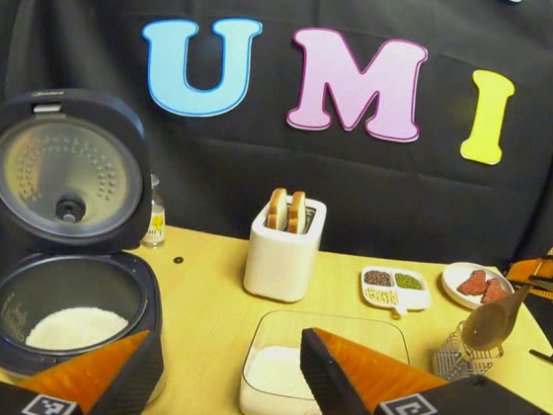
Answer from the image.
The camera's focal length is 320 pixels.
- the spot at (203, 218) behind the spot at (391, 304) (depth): 0.291 metres.
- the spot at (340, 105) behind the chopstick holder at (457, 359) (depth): 0.400 metres.
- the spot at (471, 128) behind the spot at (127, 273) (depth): 0.369 metres.
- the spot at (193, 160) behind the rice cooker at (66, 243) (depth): 0.458 metres.
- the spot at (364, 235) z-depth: 0.875 metres.
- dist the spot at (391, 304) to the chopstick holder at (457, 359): 0.242 metres.
